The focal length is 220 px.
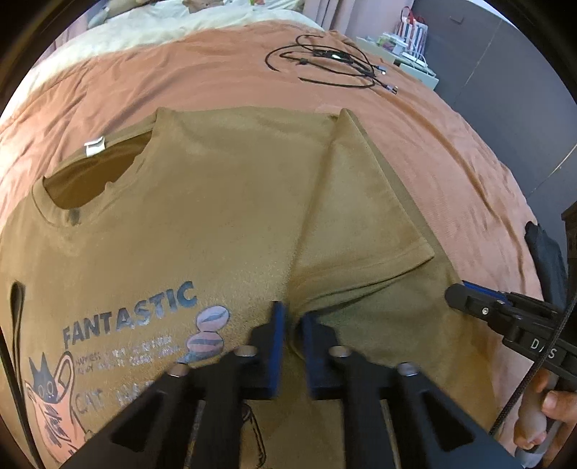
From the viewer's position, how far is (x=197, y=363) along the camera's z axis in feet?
0.335

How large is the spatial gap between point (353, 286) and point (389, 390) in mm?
67

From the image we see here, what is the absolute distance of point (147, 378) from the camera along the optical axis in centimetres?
8.8

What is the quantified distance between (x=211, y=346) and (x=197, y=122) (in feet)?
0.639

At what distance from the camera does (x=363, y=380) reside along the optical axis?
0.199ft

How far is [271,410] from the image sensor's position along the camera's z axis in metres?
0.094

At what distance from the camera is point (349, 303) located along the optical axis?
0.398ft

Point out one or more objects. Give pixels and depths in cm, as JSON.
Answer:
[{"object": "olive-brown T-shirt", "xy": [216, 201], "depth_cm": 14.1}]

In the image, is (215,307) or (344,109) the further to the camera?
(344,109)

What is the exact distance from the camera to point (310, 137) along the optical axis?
7.23 inches

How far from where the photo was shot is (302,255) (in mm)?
134

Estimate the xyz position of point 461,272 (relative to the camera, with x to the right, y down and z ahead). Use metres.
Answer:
(0.148, 0.018, 0.148)

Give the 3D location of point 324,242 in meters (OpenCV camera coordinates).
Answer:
(0.022, -0.005, 0.137)

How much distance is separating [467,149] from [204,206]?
0.411 meters

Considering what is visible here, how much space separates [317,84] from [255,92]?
9.8 centimetres

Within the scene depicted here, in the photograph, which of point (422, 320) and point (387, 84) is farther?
point (387, 84)

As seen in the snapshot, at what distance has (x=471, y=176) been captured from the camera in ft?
0.737
